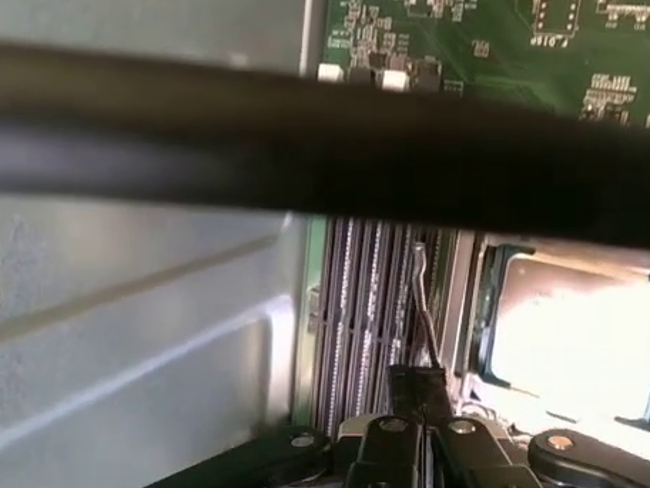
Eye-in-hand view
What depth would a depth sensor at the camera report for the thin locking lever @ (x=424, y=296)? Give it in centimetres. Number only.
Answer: 17.5
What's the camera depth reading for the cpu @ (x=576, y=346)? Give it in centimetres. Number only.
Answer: 14.9
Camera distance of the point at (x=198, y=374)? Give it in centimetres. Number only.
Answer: 17.1
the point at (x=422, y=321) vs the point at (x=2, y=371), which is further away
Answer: point at (x=422, y=321)
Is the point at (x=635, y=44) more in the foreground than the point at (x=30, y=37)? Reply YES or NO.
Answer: NO
